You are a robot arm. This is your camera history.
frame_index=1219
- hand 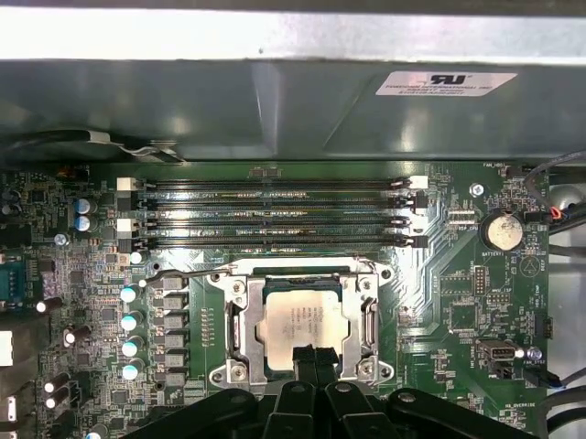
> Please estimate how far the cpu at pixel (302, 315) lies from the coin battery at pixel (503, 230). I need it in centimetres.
~12.1 centimeters.
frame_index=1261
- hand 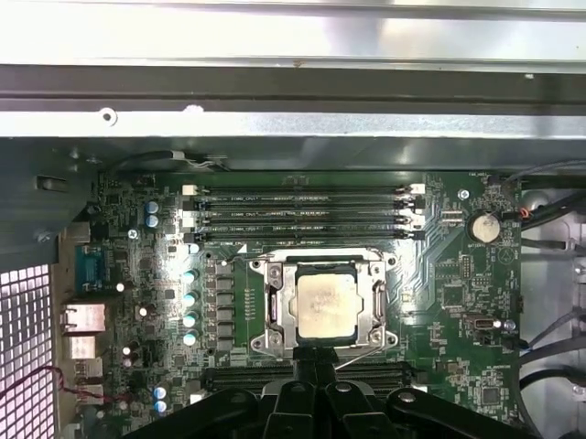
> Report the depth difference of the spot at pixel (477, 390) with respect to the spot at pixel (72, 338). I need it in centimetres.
~4.6 centimeters.
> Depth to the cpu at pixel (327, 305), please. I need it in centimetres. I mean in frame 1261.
~24.6 centimeters.
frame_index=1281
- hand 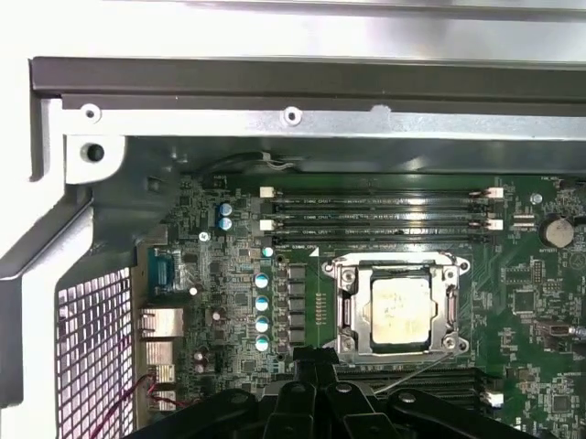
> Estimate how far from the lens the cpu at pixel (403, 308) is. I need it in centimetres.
~24.2 centimeters.
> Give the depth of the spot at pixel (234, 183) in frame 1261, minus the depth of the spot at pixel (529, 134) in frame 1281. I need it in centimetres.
15.2 centimeters.
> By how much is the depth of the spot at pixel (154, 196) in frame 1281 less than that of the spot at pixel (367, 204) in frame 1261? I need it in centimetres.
9.5 centimeters.
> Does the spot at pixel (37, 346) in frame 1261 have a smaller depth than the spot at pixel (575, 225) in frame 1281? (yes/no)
Yes.
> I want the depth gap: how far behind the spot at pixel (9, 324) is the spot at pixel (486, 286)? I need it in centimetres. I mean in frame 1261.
~8.5 centimeters.
